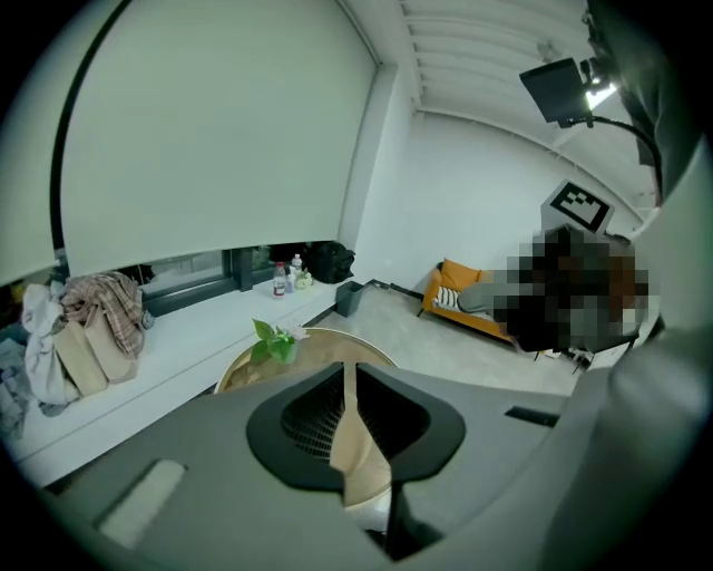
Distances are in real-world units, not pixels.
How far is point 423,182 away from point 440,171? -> Roughly 28 cm.
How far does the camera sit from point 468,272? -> It's roughly 191 cm from the lens.
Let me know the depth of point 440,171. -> Somewhere near 189 cm.
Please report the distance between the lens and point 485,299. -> Its depth is about 14 cm.
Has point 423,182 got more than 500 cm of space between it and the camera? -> No
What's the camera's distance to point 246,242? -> That's 79 cm.
